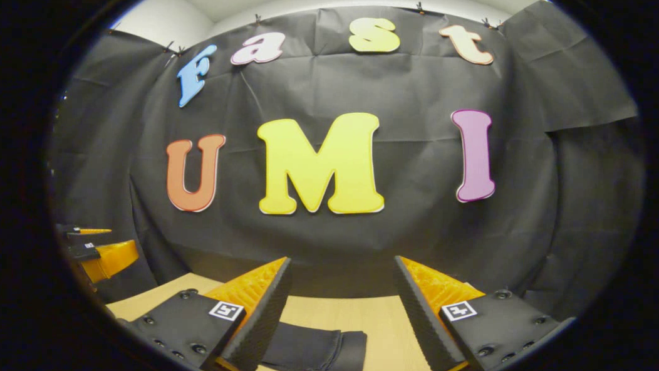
the surface at (183, 180) camera range (centimeters): 61.4
3D distance between the surface at (183, 180) and the surface at (221, 270) (centimeters): 39.9
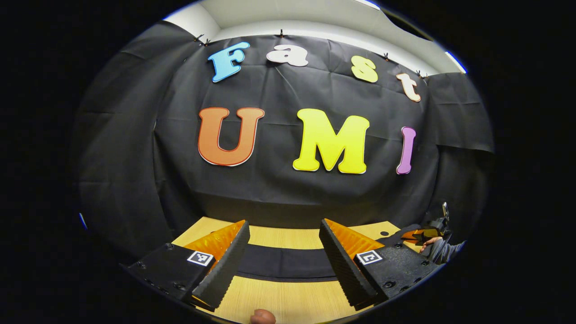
the surface at (226, 71) camera range (centimeters): 56.2
3D distance between the surface at (294, 204) and the surface at (270, 113) (centimeters): 46.1
